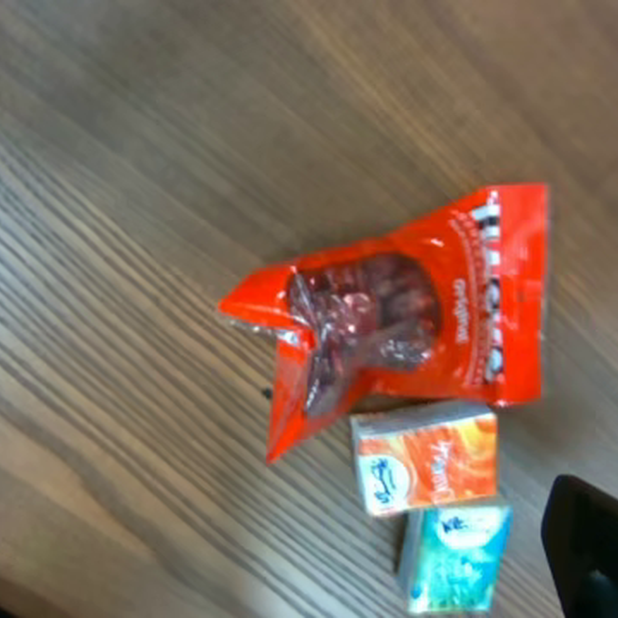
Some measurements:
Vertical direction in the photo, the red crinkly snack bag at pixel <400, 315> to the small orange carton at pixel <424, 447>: down.
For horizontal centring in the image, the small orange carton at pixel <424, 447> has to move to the left.
